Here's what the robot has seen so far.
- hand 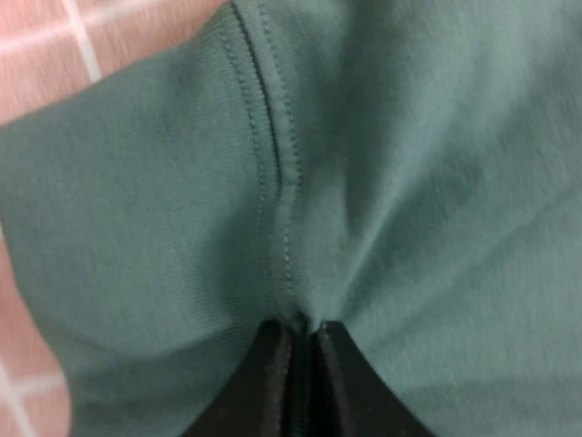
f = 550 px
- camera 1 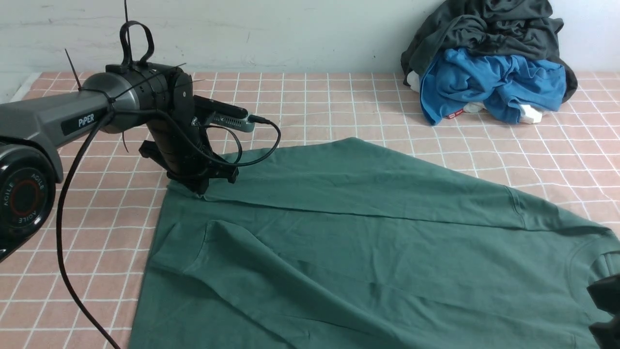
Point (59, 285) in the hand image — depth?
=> 13.6cm
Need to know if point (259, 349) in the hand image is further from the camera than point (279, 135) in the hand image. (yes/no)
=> No
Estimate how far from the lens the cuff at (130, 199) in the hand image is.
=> 13.3cm
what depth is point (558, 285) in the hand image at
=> 13.2cm
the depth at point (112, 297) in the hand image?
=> 13.4cm
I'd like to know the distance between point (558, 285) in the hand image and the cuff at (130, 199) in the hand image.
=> 10.5cm
